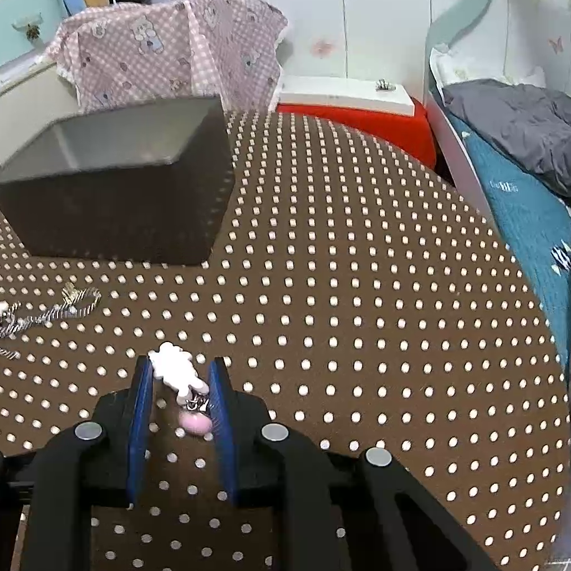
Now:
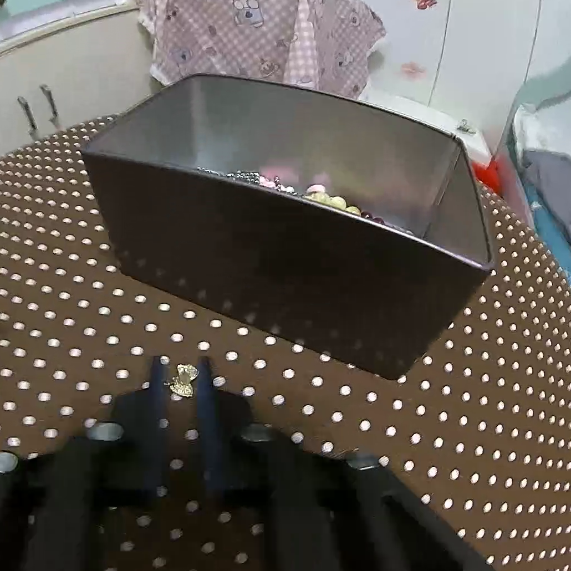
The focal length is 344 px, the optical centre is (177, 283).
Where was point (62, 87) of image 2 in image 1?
[4, 149]
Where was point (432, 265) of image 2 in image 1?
[140, 173]
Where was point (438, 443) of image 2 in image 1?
[241, 297]
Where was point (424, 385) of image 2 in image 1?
[227, 263]
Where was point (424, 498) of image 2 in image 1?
[232, 336]
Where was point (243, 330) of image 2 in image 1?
[97, 263]
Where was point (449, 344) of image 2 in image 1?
[253, 234]
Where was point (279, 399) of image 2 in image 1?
[116, 293]
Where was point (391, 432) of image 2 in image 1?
[196, 296]
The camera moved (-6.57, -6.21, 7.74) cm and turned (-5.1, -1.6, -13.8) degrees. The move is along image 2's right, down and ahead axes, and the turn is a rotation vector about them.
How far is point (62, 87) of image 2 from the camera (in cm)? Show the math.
In image 1: (4, 149)
Lens distortion: too large to triangulate
Depth ≈ 70.7 cm
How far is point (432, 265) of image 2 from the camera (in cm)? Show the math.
In image 1: (140, 173)
Lens distortion: too large to triangulate
Depth ≈ 7.2 cm
